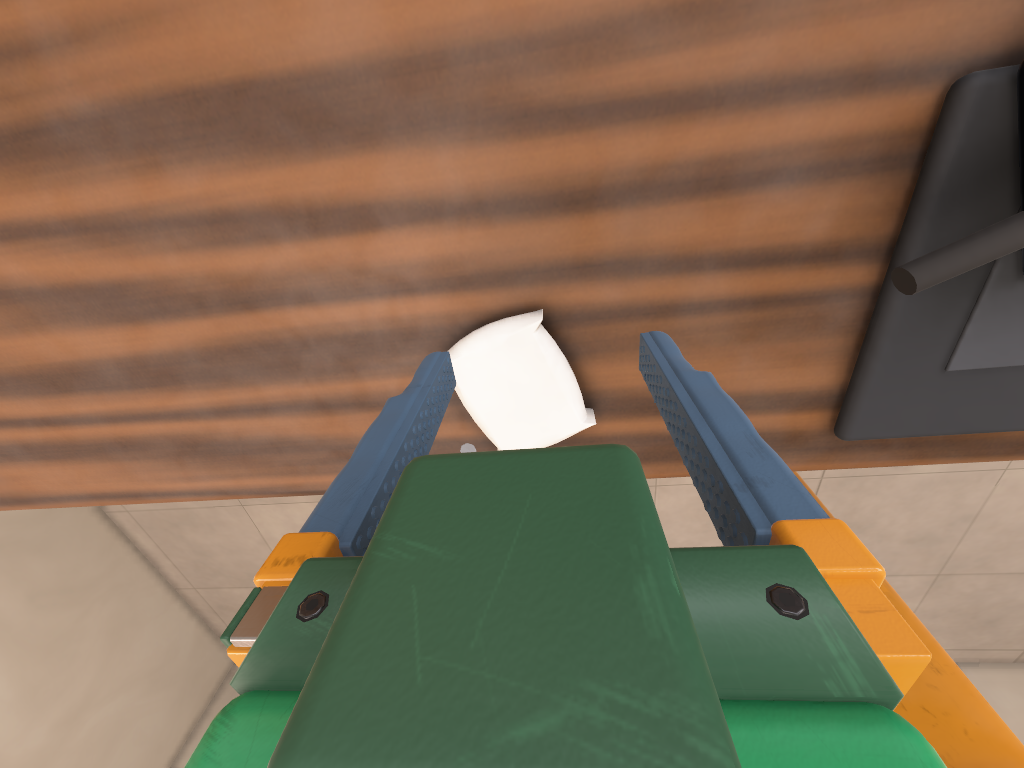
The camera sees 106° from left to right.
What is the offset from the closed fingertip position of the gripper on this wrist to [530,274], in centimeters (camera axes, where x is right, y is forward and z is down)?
(-0.4, 3.9, -4.8)

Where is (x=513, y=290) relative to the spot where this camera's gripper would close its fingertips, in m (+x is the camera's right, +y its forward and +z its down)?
(-0.013, 0.044, -0.041)

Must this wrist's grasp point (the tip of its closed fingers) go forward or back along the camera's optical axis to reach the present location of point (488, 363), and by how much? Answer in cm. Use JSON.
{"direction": "forward", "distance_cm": 4.7}

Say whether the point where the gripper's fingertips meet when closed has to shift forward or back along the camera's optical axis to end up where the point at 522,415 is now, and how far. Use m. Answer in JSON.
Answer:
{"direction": "forward", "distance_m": 0.063}

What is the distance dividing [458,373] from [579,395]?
2.83 inches

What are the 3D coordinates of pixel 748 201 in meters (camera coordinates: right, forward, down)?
(0.112, 0.183, -0.087)

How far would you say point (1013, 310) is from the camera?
0.609 ft

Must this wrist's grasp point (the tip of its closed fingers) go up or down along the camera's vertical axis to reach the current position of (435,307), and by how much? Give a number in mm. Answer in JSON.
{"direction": "up", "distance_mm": 33}

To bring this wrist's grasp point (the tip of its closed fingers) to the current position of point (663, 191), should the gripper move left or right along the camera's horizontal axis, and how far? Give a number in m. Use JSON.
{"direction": "right", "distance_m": 0.058}

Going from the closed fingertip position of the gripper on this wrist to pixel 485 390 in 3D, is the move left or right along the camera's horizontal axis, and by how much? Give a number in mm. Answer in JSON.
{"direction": "left", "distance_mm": 29}

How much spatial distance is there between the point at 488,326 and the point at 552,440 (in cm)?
8.1

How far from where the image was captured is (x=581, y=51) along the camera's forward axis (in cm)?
16.0

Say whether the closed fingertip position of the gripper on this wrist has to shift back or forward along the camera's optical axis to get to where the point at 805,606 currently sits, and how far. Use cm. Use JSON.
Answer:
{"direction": "back", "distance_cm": 11.8}

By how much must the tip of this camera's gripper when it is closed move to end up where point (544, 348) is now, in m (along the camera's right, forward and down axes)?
(0.004, 0.041, -0.009)

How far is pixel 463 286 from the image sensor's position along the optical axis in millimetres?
212

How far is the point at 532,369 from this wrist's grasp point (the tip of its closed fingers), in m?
0.047

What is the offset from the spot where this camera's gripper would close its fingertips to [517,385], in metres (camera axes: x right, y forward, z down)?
(-0.011, 0.053, 0.012)

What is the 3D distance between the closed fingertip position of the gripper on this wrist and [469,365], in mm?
61

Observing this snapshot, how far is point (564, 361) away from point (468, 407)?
64mm

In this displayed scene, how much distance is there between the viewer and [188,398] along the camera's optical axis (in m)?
0.263
